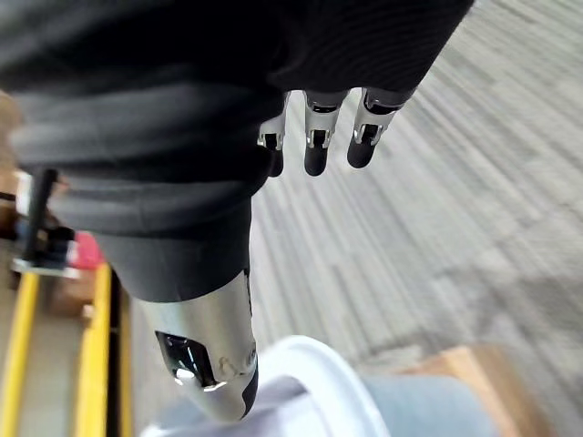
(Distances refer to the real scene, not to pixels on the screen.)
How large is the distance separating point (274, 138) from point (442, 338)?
2.182 ft

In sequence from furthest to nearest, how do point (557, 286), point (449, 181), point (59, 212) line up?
point (449, 181), point (557, 286), point (59, 212)

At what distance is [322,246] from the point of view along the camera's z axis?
101.0 cm

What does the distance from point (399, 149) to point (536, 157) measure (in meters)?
0.328

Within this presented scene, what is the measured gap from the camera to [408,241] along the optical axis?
0.733m

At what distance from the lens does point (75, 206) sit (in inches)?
2.16

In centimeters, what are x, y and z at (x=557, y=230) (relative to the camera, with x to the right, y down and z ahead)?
(49.8, 0.5, 49.8)

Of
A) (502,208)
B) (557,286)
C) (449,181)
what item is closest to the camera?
(557,286)

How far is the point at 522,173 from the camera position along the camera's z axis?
561 millimetres

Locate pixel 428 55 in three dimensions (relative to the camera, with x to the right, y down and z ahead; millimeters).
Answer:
(37, -45, 71)

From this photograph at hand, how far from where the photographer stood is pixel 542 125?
21.66 inches

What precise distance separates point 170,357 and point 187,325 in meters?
0.013

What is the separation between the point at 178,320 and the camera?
0.210 feet

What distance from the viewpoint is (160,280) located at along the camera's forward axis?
60 mm

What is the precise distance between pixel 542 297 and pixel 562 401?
0.173 m

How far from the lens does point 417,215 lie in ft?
2.386

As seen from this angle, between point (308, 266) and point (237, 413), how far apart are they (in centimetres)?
98.1

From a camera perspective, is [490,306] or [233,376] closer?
[233,376]

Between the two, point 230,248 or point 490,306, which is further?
point 490,306

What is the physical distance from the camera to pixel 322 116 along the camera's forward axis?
0.483ft

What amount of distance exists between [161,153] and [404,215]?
79.4 centimetres

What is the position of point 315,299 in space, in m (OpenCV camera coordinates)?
(0.110, 0.258, 0.991)

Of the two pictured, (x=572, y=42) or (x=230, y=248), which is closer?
(x=230, y=248)
